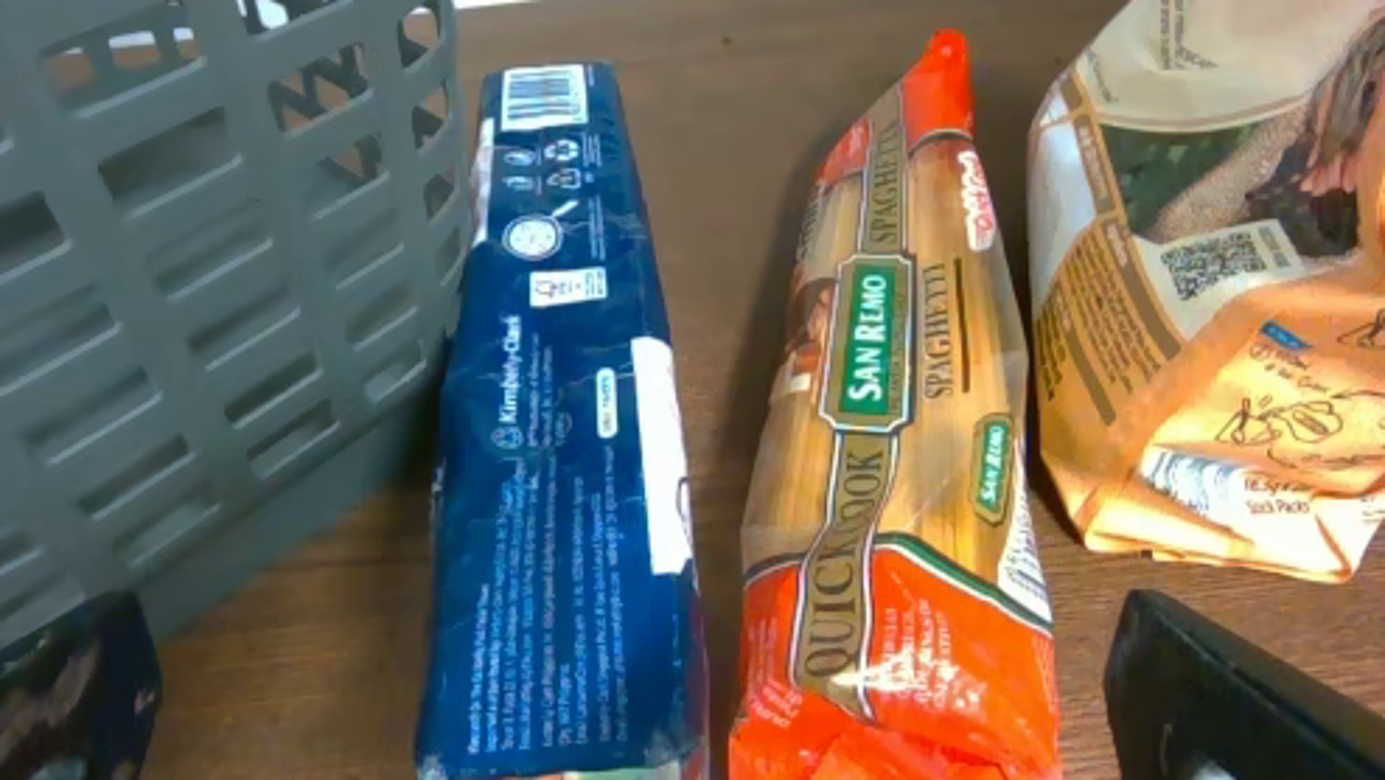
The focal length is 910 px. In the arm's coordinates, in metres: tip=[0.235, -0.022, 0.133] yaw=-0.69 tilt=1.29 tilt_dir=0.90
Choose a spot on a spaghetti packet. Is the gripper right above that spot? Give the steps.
Spaghetti packet: pixel (895, 716)
Where the gripper would land: below the picture
Gap right in the picture: about 0.044 m
Gap up in the picture: about 0.034 m
Picture right, in the arm's axes = (cos(yaw), sin(yaw)) = (cos(-0.69), sin(-0.69)) = (0.771, -0.637)
Picture up, in the arm's axes = (-sin(yaw), cos(yaw)) = (0.637, 0.771)
Move = gap right * picture right + gap up * picture up = 0.044 * (0.771, -0.637) + 0.034 * (0.637, 0.771) = (0.056, -0.002) m
New position = tip + move = (0.235, -0.022) + (0.056, -0.002) = (0.291, -0.024) m
Length of the move = sqrt(0.056^2 + (-0.002)^2) = 0.056 m
Lined up (within 0.02 m)? 0.056 >= 0.02, so no
